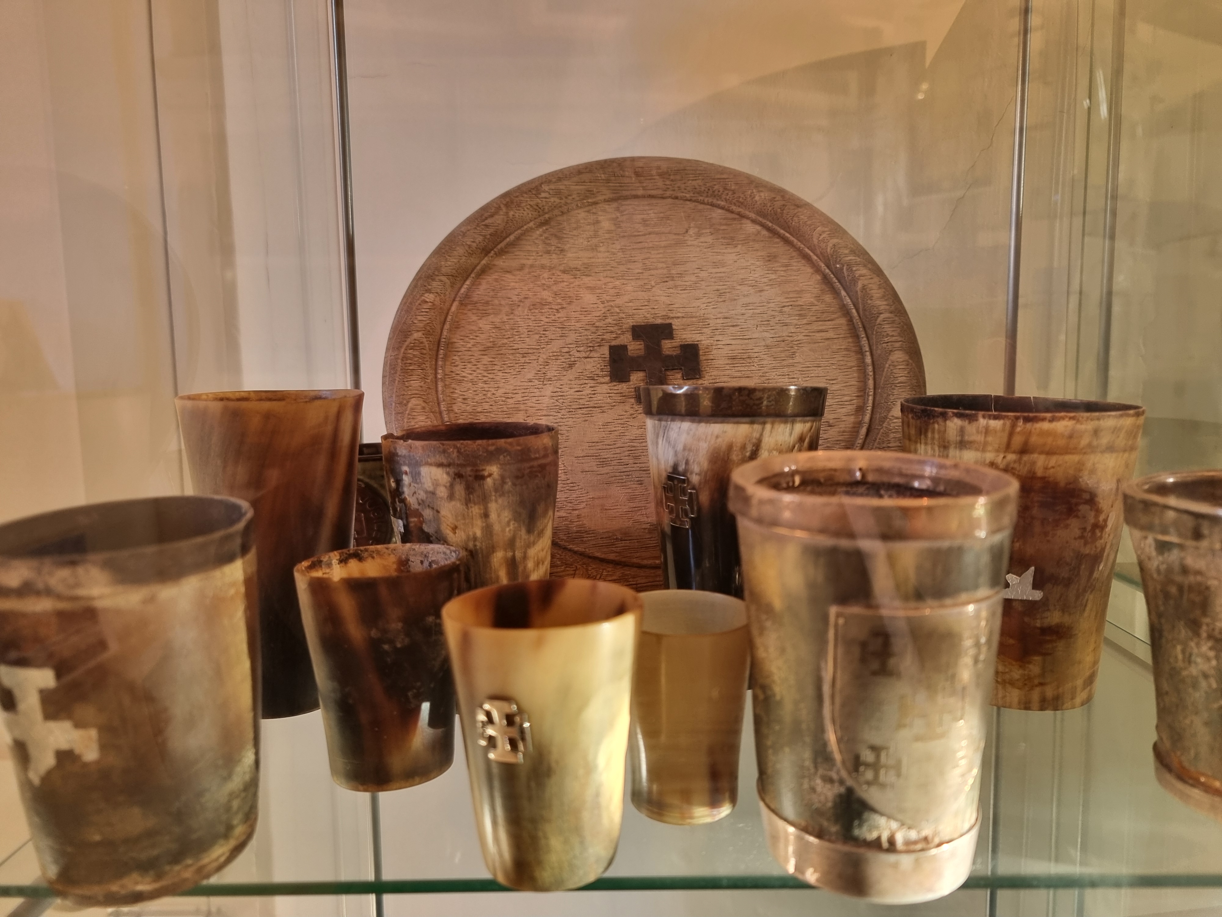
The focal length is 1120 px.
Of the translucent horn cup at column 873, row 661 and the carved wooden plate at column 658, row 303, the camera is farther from the carved wooden plate.
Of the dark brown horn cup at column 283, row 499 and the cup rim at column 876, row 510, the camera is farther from the dark brown horn cup.
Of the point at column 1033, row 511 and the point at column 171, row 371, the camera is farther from the point at column 171, row 371.
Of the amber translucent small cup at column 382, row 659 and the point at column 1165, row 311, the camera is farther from the point at column 1165, row 311.
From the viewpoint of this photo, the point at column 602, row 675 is 30.5cm away.
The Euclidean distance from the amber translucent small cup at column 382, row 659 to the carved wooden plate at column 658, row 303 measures 21.5cm.
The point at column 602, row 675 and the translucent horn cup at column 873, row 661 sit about 7.2cm from each other.
